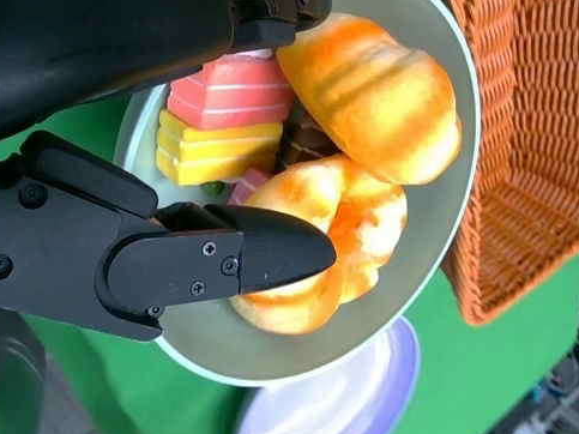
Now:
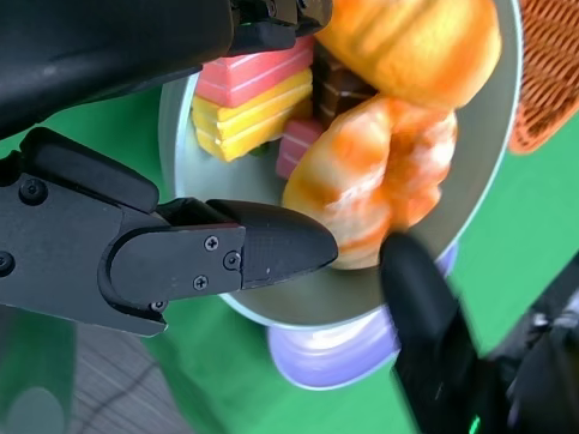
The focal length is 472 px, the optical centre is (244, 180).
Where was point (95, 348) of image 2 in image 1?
hidden
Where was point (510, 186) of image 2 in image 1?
[465, 333]
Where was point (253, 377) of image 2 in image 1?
out of view
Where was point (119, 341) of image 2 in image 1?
[63, 401]
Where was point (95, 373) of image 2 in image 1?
hidden
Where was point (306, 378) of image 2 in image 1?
out of view
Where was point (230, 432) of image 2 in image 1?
out of view
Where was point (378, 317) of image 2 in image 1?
out of view
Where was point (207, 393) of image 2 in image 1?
out of view
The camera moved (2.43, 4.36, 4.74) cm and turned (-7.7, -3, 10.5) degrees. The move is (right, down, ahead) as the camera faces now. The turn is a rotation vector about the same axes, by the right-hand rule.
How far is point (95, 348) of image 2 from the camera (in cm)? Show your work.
In image 1: hidden, so can't triangulate
Depth ≈ 111.4 cm
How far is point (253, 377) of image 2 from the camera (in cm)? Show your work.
In image 1: out of view, so can't triangulate
Depth ≈ 37.2 cm
